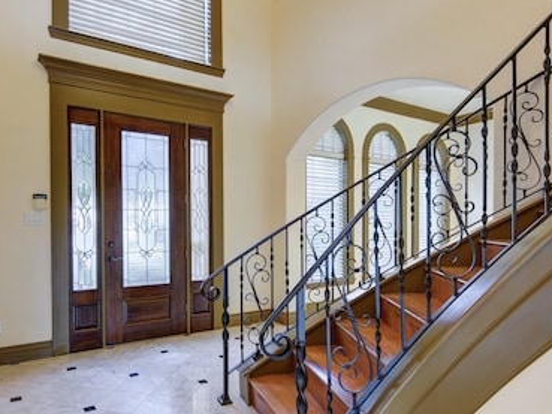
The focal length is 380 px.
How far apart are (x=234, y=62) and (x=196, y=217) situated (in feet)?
6.96

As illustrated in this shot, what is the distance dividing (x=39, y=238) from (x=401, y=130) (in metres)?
6.10

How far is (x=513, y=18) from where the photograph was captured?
10.2 ft

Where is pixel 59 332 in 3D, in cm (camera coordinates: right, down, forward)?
(-222, 128, 349)

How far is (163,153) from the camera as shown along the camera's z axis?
4.38 metres

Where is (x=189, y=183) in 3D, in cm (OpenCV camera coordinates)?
(-109, -29, 453)

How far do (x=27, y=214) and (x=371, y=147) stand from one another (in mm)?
5448

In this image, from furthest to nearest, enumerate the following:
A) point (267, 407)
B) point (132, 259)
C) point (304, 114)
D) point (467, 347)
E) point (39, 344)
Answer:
point (304, 114) → point (132, 259) → point (39, 344) → point (267, 407) → point (467, 347)

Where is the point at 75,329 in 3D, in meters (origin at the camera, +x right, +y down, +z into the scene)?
(-2.11, 1.29, 3.61)

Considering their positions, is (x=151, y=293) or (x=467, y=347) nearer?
(x=467, y=347)

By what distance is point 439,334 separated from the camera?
179 cm

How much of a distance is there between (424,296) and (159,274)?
9.25ft

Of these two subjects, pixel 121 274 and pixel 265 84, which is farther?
pixel 265 84

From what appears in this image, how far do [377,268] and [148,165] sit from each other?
10.4 feet

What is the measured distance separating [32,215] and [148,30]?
2.54m

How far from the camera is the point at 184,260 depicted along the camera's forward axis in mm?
4442

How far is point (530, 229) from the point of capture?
183cm

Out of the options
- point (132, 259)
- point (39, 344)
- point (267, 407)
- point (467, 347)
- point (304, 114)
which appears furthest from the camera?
point (304, 114)

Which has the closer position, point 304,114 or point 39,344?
point 39,344

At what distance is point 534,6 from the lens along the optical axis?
9.85ft

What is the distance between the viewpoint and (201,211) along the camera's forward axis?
15.2 ft

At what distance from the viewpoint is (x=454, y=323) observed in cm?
176

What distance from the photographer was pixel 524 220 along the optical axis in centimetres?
278
